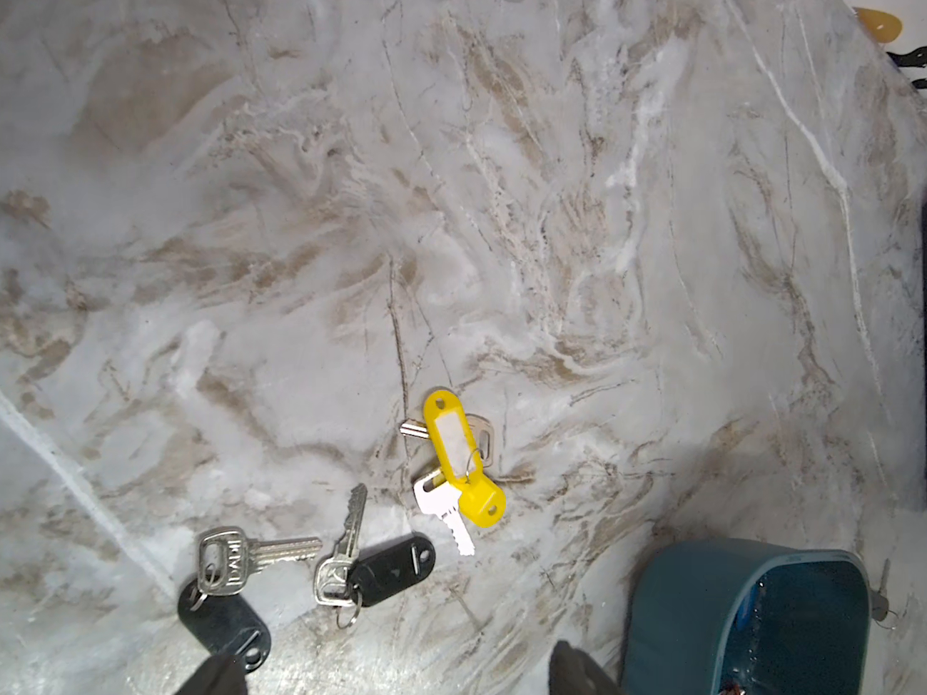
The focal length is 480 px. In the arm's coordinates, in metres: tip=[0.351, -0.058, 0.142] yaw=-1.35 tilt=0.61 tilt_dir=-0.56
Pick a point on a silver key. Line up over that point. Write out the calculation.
Silver key: pixel (233, 554)
Spot straight below the gripper: (270, 512)
Gap right in the image ≈ -0.016 m
Gap up in the image ≈ -0.015 m
Image right, in the arm's axes = (cos(yaw), sin(yaw)) = (cos(-1.35), sin(-1.35)) = (0.219, -0.976)
Image up, in the arm's axes = (-sin(yaw), cos(yaw)) = (0.976, 0.219)
Move = gap right × image right + gap up × image up = -0.016 × (0.219, -0.976) + (-0.015) × (0.976, 0.219) = (-0.018, 0.012) m
New position = tip + move = (0.351, -0.058) + (-0.018, 0.012) = (0.333, -0.046) m
Length of the move = √((-0.018)² + 0.012²) = 0.022 m
Lined up before the move (within 0.02 m)? 0.022 ≥ 0.02, so no
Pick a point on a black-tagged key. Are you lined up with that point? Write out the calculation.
Black-tagged key: pixel (224, 623)
Spot straight below the gripper: (270, 512)
Gap right in the image ≈ -0.021 m
Gap up in the image ≈ -0.041 m
Image right, in the arm's axes = (cos(yaw), sin(yaw)) = (cos(-1.35), sin(-1.35)) = (0.219, -0.976)
Image up, in the arm's axes = (-sin(yaw), cos(yaw)) = (0.976, 0.219)
Move = gap right × image right + gap up × image up = -0.021 × (0.219, -0.976) + (-0.041) × (0.976, 0.219) = (-0.045, 0.012) m
New position = tip + move = (0.351, -0.058) + (-0.045, 0.012) = (0.306, -0.046) m
Length of the move = √((-0.045)² + 0.012²) = 0.047 m
Lined up (within 0.02 m)? 0.047 ≥ 0.02, so no
